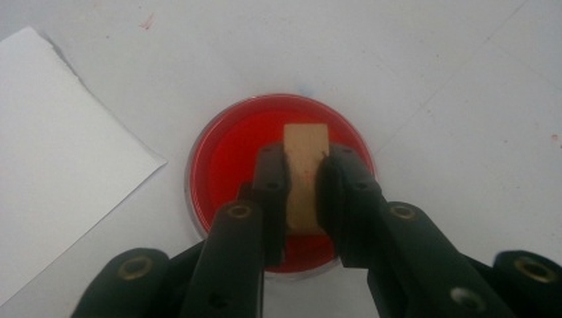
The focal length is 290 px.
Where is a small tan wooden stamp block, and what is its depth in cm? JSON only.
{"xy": [305, 135], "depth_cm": 9.6}
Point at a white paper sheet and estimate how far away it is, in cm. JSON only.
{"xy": [77, 162], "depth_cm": 12.8}
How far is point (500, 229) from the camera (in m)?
0.13
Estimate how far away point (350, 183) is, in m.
0.08
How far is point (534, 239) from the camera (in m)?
0.13
